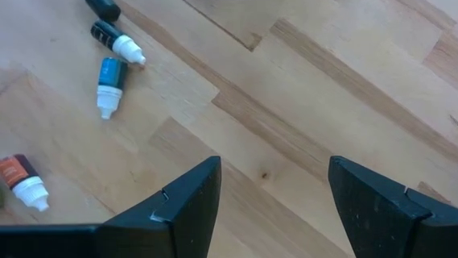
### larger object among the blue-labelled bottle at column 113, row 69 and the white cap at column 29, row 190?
The blue-labelled bottle

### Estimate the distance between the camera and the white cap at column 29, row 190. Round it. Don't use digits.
Nineteen centimetres

